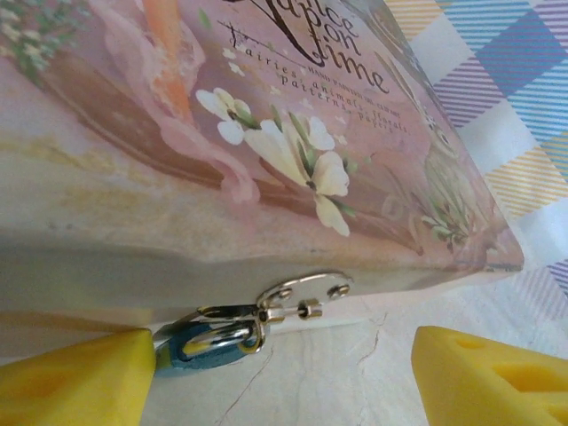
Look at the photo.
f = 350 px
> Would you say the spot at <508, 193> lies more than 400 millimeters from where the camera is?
Yes.
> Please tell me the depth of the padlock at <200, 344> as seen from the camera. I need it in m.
It's roughly 0.088 meters from the lens.
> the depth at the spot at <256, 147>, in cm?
Around 7.0 centimeters.
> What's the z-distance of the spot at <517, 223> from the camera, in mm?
The camera is 571 millimeters from the spot at <517, 223>.
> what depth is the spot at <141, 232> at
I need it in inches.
Looks like 1.9 inches.
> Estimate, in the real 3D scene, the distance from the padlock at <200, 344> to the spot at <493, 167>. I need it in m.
Best guess: 0.625 meters.
